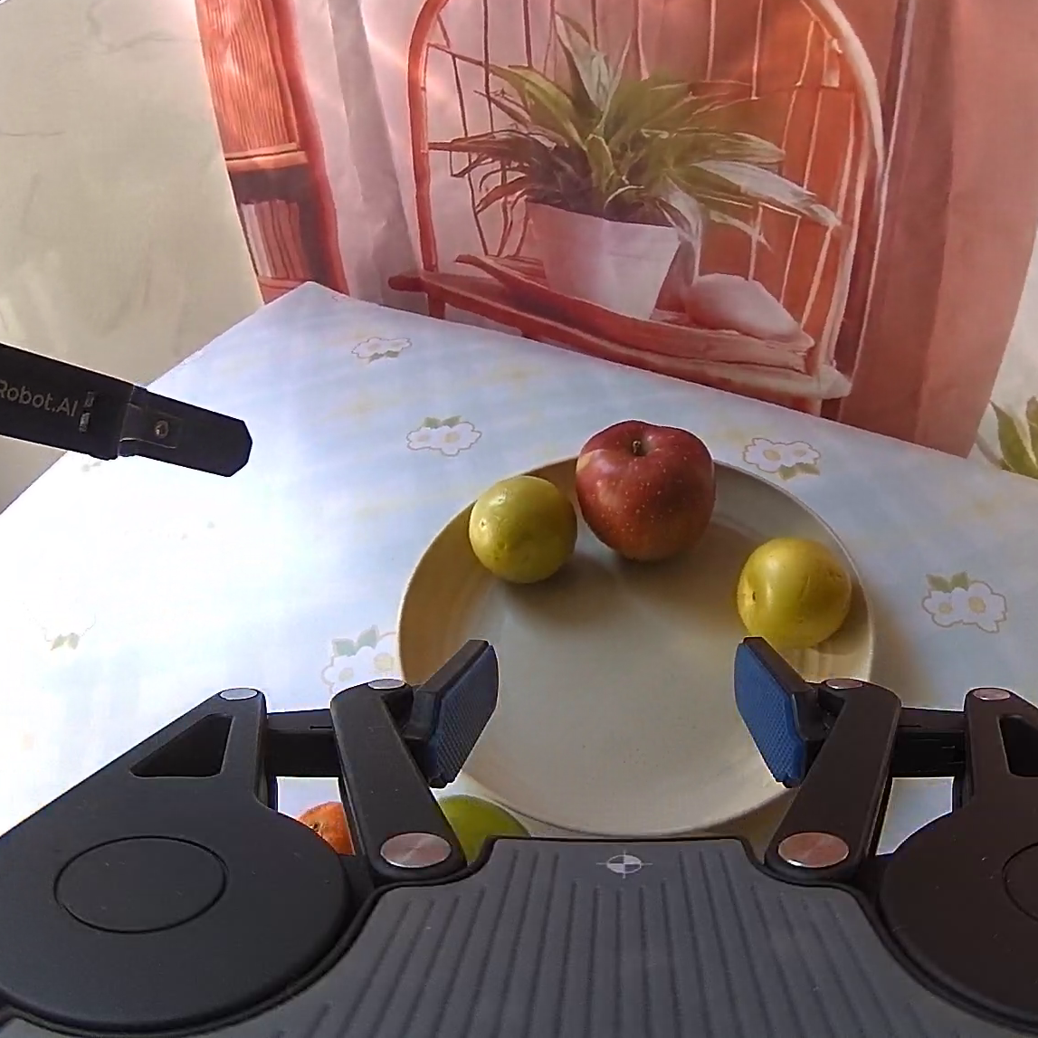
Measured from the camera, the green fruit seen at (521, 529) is 287 mm away.
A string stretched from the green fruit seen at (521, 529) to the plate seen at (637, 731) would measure 97 mm.
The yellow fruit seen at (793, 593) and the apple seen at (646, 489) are 74 mm apart.
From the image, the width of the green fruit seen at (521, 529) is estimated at 48 mm.
